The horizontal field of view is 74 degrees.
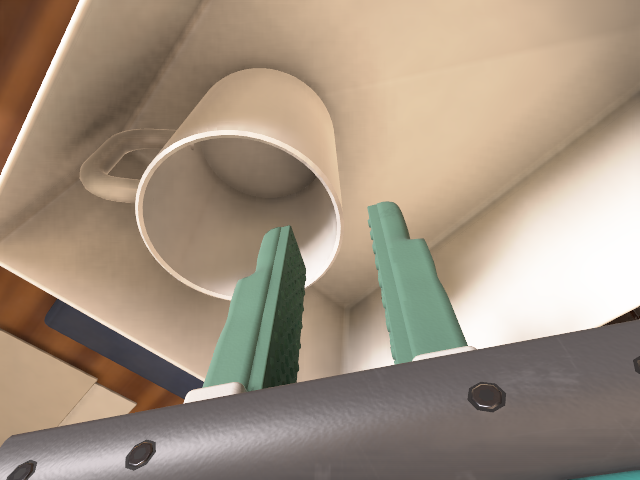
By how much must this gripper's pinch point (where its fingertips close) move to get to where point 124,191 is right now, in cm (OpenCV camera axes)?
(-9.3, -2.1, 3.6)

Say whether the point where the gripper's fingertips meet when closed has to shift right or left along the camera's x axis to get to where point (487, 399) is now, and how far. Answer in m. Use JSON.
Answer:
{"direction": "right", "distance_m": 0.016}

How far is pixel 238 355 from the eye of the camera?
0.095m

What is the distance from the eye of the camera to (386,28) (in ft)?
0.769

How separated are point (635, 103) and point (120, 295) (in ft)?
0.975

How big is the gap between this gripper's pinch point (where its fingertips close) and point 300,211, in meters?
0.110

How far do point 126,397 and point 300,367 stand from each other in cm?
28.6

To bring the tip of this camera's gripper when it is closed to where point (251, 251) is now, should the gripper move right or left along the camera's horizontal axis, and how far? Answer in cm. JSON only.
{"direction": "left", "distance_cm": 4.4}

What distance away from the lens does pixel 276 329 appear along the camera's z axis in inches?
4.12

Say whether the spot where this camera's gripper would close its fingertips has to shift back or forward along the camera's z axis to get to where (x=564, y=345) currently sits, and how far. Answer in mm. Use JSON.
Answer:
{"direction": "back", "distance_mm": 93}

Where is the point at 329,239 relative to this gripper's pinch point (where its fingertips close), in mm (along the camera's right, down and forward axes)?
(-1, 0, 51)

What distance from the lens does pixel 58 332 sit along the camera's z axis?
0.416 m

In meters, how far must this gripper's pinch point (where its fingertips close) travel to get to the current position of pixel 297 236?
0.090

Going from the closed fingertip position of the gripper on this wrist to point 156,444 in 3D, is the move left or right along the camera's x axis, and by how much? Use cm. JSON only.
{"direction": "left", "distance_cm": 3.0}

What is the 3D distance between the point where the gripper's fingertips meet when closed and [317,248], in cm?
6.3

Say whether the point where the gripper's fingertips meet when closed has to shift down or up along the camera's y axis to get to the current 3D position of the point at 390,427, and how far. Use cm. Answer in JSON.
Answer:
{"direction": "down", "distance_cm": 2.5}

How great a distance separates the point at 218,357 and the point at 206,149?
19.3 centimetres

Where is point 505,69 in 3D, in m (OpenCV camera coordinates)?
(0.105, -0.097, 0.241)

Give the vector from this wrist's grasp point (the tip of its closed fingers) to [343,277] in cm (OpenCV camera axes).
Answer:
(1.3, 3.0, 18.3)

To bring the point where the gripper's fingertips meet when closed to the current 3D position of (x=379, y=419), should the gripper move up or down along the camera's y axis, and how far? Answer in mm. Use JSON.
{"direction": "down", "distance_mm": 25}
